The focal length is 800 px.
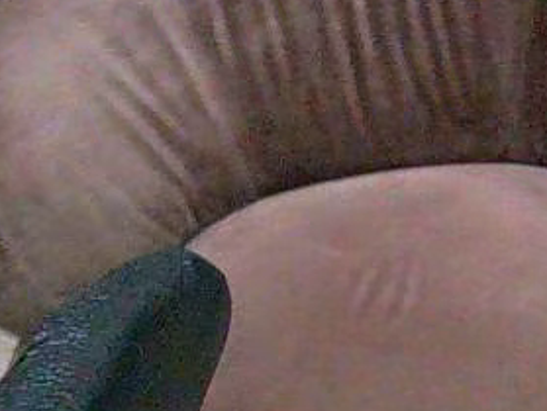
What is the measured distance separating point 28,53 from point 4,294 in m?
0.219

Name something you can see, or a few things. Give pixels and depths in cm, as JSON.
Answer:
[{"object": "empty sofa seat", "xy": [444, 355], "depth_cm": 63.4}]

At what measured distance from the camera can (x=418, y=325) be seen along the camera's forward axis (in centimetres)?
66.6

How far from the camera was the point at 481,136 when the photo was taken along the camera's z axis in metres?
0.877

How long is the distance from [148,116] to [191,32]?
9.9 cm

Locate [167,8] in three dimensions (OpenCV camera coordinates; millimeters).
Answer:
(-103, -198, 845)

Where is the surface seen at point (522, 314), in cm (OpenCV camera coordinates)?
(21.1, 9.3, 65.3)

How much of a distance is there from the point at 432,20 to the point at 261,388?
428mm

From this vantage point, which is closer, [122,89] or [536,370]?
[536,370]

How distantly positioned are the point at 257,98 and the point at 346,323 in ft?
0.981

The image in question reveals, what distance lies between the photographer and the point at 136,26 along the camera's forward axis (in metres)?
0.833

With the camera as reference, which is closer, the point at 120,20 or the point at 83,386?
the point at 83,386

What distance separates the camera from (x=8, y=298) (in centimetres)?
76.9

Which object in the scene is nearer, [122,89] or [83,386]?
[83,386]

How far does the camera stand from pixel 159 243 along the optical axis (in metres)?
0.862

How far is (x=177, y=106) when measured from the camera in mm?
856

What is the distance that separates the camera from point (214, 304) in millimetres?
99

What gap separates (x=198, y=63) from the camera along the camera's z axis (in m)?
0.858
